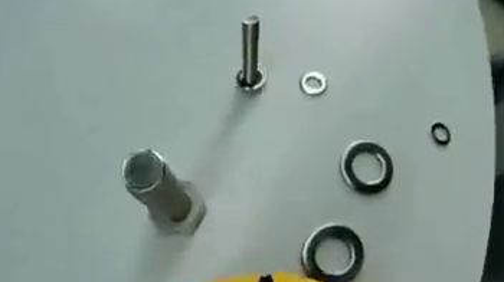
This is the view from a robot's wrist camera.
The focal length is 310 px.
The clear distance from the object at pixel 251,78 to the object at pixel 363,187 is 7 cm.
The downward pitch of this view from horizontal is 65°.
